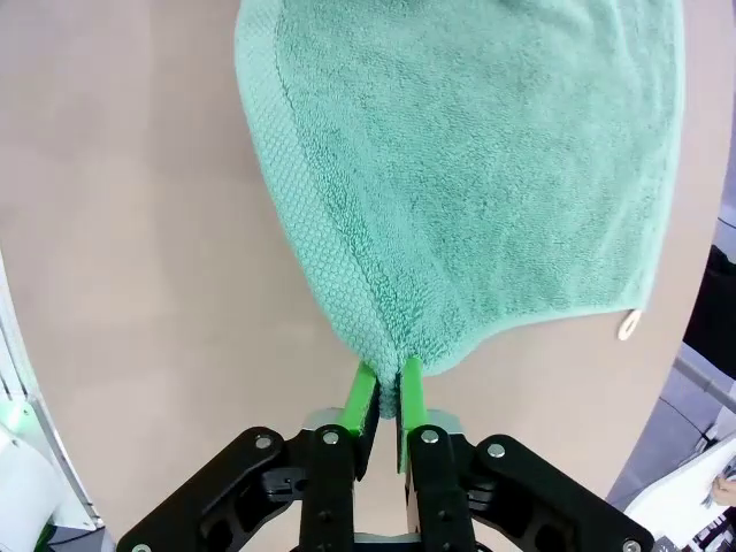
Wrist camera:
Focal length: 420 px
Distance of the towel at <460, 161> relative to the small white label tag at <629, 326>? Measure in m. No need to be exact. My estimate is 0.24 m.
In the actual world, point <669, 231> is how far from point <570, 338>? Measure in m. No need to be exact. roughly 0.14 m
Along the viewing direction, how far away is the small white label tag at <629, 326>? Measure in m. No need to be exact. 0.33 m from the camera.
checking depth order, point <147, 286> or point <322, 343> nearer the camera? Closer: point <147, 286>
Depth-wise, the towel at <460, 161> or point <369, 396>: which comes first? Looks like point <369, 396>.
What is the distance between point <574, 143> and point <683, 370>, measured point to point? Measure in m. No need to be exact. I'd say 1.79 m.
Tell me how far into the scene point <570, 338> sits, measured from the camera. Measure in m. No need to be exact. Looks like 0.31 m.
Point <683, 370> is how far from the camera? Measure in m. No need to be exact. The depth is 1.44 m.
